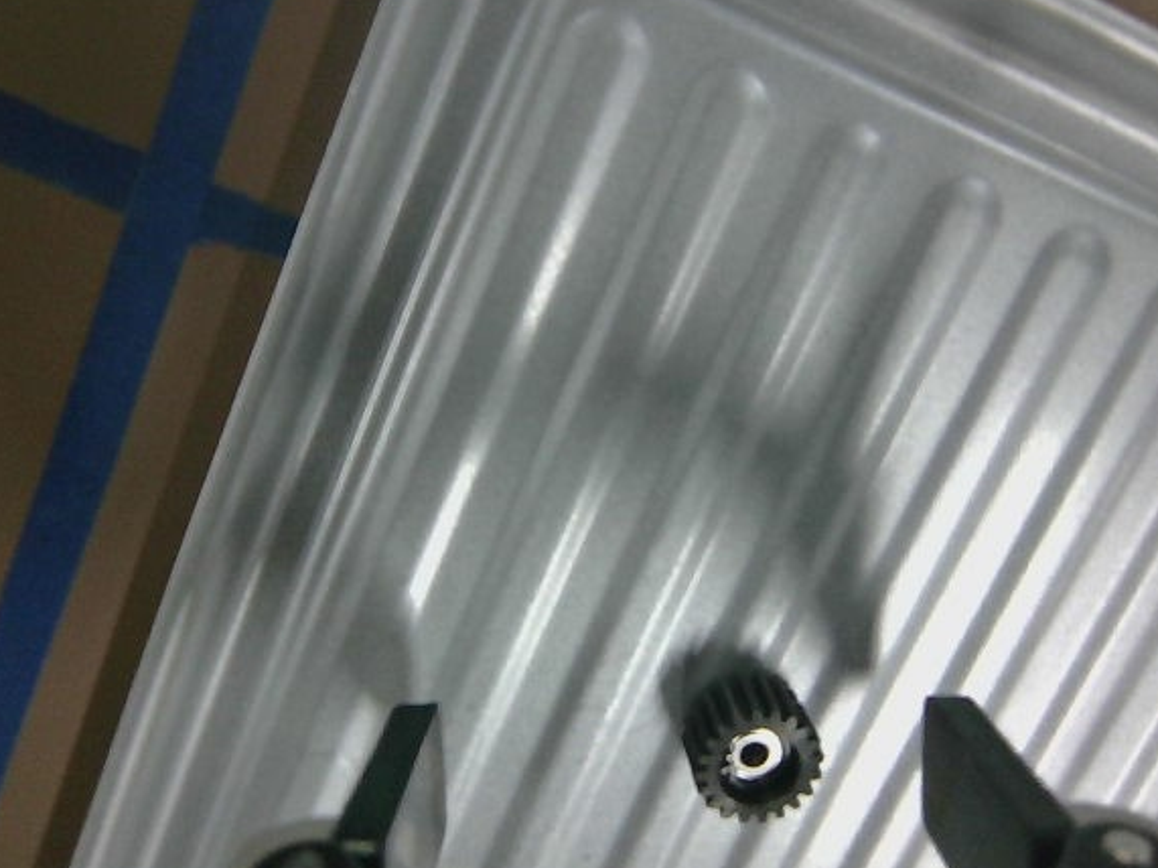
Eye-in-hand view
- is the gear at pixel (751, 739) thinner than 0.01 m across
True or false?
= False
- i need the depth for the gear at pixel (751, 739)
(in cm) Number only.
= 15.3
